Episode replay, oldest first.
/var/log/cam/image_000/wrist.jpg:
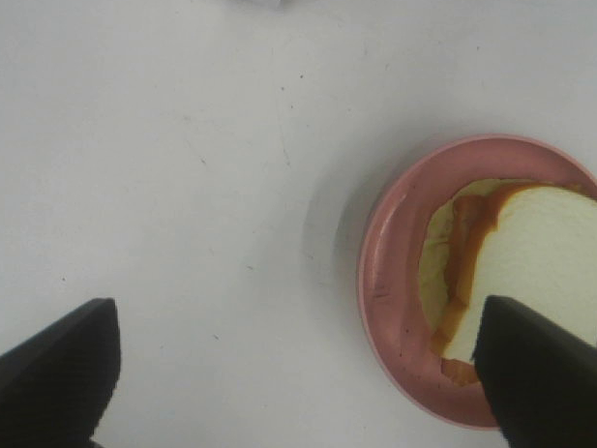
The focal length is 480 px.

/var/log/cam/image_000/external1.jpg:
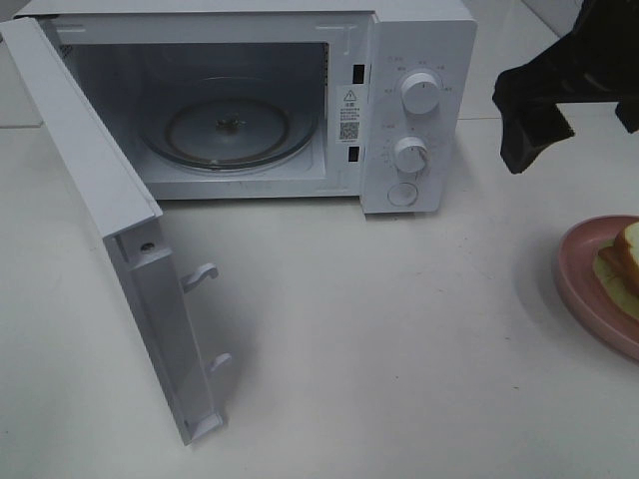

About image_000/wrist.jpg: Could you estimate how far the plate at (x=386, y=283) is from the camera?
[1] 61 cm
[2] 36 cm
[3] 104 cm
[2]

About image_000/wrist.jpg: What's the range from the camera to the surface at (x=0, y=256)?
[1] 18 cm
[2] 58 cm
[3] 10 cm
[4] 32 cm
[4]

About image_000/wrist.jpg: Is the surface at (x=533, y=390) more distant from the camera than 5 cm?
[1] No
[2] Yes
[2]

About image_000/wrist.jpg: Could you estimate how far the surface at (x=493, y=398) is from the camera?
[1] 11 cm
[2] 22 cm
[1]

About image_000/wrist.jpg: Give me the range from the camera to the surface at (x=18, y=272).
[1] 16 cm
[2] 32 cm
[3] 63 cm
[2]

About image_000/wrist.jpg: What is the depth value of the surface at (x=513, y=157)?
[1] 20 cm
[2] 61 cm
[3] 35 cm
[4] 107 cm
[3]

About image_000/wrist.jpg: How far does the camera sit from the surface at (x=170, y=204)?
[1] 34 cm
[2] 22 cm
[1]

